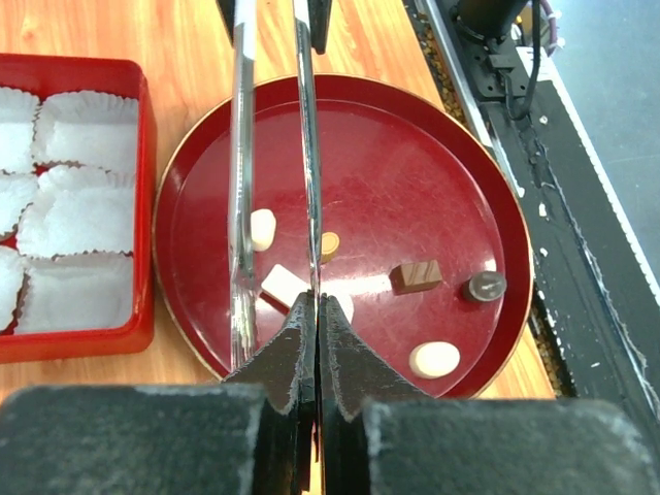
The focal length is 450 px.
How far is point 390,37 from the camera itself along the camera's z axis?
469 mm

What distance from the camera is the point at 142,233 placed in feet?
0.926

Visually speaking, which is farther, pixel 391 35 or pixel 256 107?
pixel 391 35

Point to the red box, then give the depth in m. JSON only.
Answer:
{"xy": [144, 206], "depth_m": 0.298}

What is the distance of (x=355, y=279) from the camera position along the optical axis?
0.355 meters

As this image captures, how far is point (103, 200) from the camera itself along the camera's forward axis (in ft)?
1.090

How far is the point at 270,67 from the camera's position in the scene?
420 millimetres

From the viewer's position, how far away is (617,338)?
39.1 cm

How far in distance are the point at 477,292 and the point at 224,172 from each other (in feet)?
0.741

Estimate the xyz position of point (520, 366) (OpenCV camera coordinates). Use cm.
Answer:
(15.4, 9.7, 36.2)

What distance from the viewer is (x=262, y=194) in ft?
1.198

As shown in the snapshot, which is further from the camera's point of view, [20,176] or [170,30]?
[170,30]

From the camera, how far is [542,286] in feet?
1.299

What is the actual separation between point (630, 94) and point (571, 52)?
3.26 inches

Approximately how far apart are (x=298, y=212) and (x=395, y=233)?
8.4cm

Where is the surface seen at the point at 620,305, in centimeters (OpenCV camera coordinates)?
(26.2, 5.3, 40.3)

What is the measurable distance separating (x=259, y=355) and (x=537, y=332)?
0.366 m
